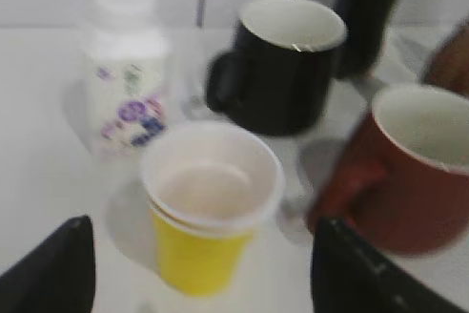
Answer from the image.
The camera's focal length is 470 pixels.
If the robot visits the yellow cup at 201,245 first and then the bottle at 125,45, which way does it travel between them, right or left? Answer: Left.
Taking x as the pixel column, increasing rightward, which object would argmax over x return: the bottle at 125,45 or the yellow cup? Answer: The yellow cup.
